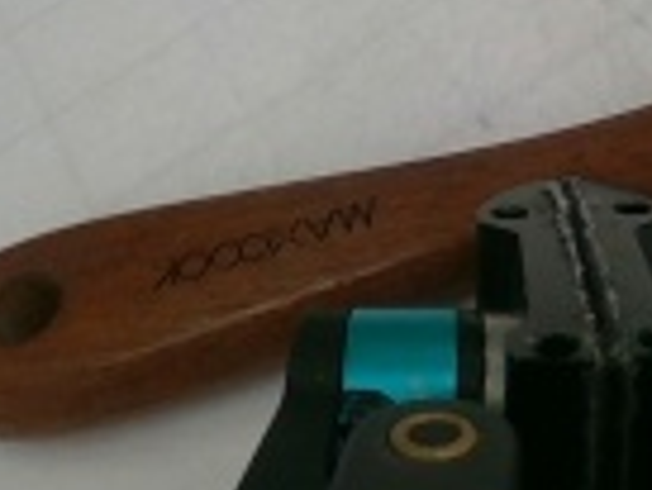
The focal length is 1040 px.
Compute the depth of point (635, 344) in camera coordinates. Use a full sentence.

Relative to the camera, point (635, 344) sits at a depth of 0.07 m.

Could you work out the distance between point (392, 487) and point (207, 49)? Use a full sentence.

The real-world distance between point (392, 487) and point (207, 49) is approximately 0.10 m.

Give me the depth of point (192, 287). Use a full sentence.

The depth of point (192, 287) is 0.10 m.

